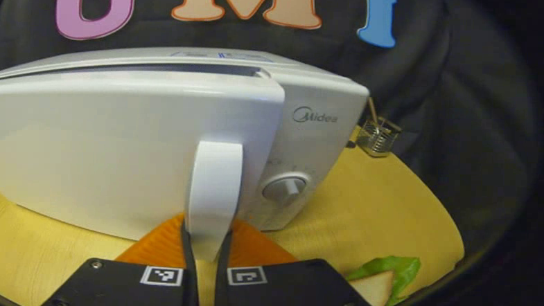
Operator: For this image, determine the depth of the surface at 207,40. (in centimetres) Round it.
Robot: Roughly 42 centimetres.
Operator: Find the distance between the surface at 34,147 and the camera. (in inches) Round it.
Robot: It's 3 inches away.
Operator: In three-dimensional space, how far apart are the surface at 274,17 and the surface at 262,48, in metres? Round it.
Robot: About 0.09 metres.
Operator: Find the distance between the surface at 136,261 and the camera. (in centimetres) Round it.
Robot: Depth: 7 centimetres.
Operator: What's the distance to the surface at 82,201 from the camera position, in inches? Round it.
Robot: Approximately 5 inches.
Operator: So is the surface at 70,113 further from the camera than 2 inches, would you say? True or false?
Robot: true
